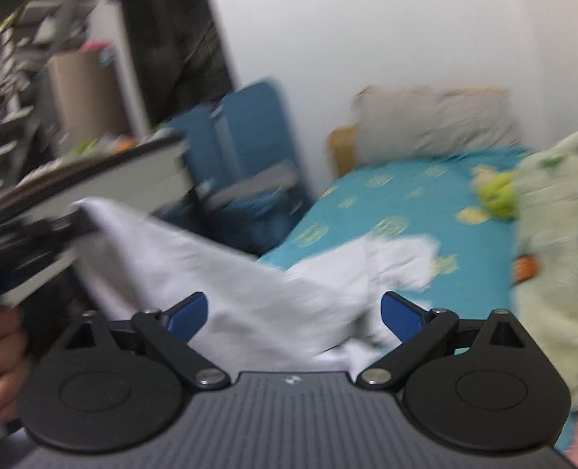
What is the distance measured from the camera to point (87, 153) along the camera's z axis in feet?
2.709

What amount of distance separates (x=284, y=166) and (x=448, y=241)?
0.977 metres

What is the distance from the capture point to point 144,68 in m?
1.623

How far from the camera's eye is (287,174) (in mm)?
1252

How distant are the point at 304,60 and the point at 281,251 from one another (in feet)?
3.298

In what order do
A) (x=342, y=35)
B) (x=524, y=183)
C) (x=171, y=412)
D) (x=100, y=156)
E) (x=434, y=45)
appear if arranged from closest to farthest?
(x=171, y=412) → (x=524, y=183) → (x=100, y=156) → (x=434, y=45) → (x=342, y=35)

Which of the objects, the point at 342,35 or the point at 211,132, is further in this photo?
the point at 211,132

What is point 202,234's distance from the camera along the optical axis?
0.949 m

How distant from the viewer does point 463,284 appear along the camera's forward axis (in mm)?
368

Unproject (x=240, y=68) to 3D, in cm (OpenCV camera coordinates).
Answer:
(-26.0, -88.0, 131.2)

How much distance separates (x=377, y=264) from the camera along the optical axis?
0.453 meters

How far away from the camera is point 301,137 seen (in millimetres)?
1367

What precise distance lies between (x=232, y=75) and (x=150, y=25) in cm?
92.9

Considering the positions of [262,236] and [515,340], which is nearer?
[515,340]

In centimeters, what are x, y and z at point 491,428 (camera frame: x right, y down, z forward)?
(3.7, 3.7, 3.3)

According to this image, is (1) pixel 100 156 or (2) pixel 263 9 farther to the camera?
(2) pixel 263 9

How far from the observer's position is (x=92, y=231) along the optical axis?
0.171m

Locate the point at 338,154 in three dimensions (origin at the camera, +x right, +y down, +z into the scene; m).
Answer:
(0.216, -0.348, 1.194)

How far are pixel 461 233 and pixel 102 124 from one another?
2072 mm

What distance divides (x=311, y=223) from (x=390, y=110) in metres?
0.613

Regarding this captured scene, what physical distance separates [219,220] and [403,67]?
1.050 metres

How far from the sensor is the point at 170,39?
1444mm

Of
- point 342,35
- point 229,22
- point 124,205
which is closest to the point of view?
point 124,205
